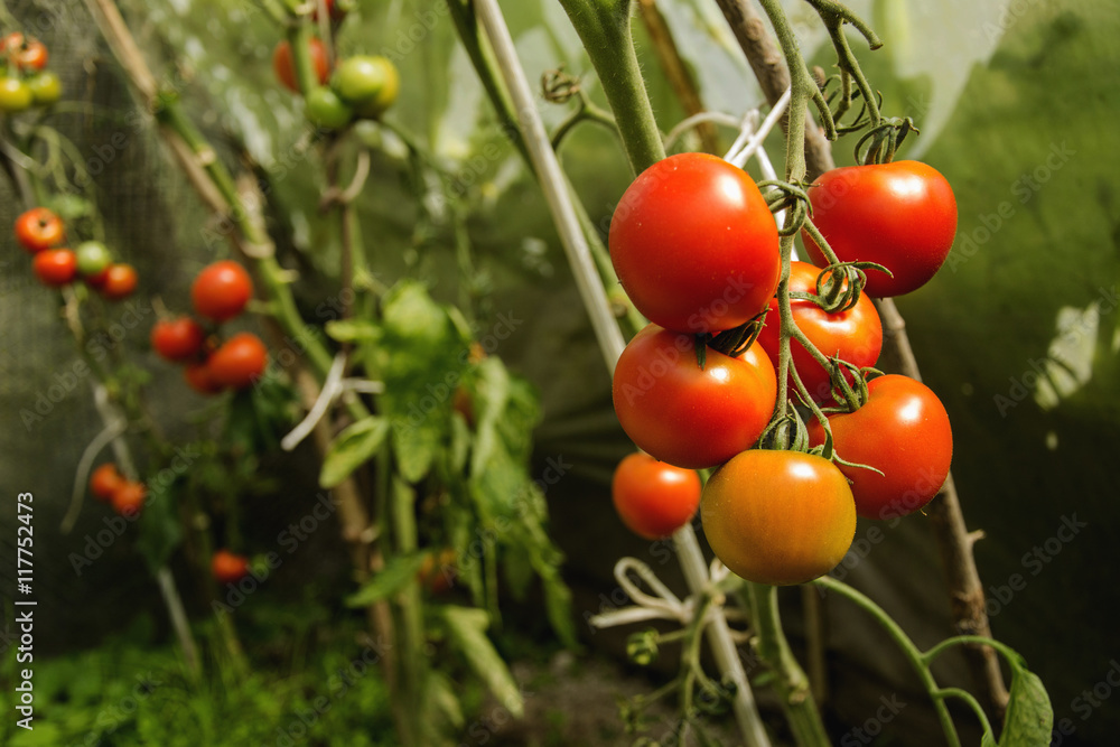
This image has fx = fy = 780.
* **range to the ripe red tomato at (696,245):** 29.8 cm
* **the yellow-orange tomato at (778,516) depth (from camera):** 30.3 cm
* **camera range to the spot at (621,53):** 35.0 cm
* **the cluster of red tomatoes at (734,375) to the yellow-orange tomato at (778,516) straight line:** 5.8 cm
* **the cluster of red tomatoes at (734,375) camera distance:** 31.3 cm
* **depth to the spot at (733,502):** 31.8 cm
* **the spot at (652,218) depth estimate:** 30.6 cm
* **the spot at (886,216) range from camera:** 35.0 cm
